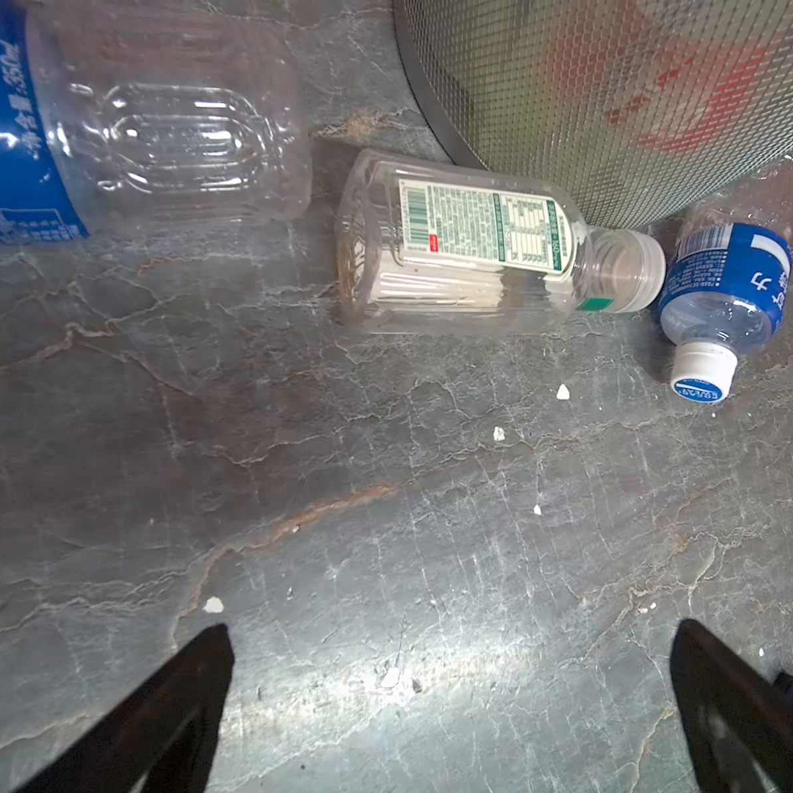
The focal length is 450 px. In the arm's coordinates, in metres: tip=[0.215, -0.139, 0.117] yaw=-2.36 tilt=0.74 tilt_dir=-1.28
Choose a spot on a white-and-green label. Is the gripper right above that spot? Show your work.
White-and-green label: at (466, 224)
Going straight down, the gripper lands at: (343, 562)
Gap right in the picture: about 0.030 m
Gap up in the picture: about 0.124 m
Picture right, in the arm's axes = (cos(yaw), sin(yaw)) = (cos(-2.36), sin(-2.36)) = (-0.710, -0.704)
Picture up, in the arm's axes = (-sin(yaw), cos(yaw)) = (0.704, -0.710)
Move = gap right * picture right + gap up * picture up = 0.030 * (-0.710, -0.704) + 0.124 * (0.704, -0.710) = (0.066, -0.109) m
Target = tip + move = (0.215, -0.139) + (0.066, -0.109) = (0.281, -0.248) m
Distance to move = sqrt(0.066^2 + (-0.109)^2) = 0.127 m
Lined up (within 0.02 m)? 0.127 >= 0.02, so no
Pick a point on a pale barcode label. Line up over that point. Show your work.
Pale barcode label: at (709, 238)
Going straight down, the gripper lands at: (343, 562)
Gap right in the picture: about 0.194 m
Gap up in the picture: about 0.161 m
Picture right, in the arm's axes = (cos(yaw), sin(yaw)) = (cos(-2.36), sin(-2.36)) = (-0.710, -0.704)
Picture up, in the arm's axes = (-sin(yaw), cos(yaw)) = (0.704, -0.710)
Move = gap right * picture right + gap up * picture up = 0.194 * (-0.710, -0.704) + 0.161 * (0.704, -0.710) = (-0.024, -0.251) m
Target = tip + move = (0.215, -0.139) + (-0.024, -0.251) = (0.191, -0.390) m
Distance to move = sqrt((-0.024)^2 + (-0.251)^2) = 0.252 m
Lined up before moving (within 0.02 m)? 0.252 >= 0.02, so no
